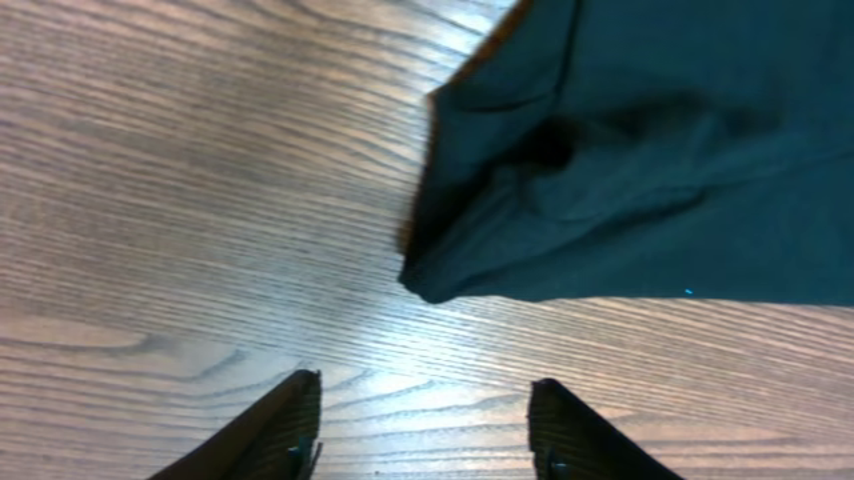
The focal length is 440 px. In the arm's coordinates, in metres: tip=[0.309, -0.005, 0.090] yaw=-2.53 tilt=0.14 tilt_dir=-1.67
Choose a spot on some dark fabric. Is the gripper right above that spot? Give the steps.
Dark fabric: at (638, 175)
Spot straight below the gripper: (406, 238)
Error right in the image ≈ 0.089 m
Error up in the image ≈ 0.031 m
Image right, in the arm's axes = (cos(yaw), sin(yaw)) = (cos(-2.53), sin(-2.53)) = (-0.819, -0.574)
Image up, in the arm's axes = (-sin(yaw), cos(yaw)) = (0.574, -0.819)
Move = error right * image right + error up * image up = 0.089 * (-0.819, -0.574) + 0.031 * (0.574, -0.819) = (-0.055, -0.076) m
New position = tip + move = (0.309, -0.005) + (-0.055, -0.076) = (0.254, -0.081) m
Distance to move = sqrt((-0.055)^2 + (-0.076)^2) = 0.094 m
Lined up (within 0.02 m)? 0.094 >= 0.02, so no
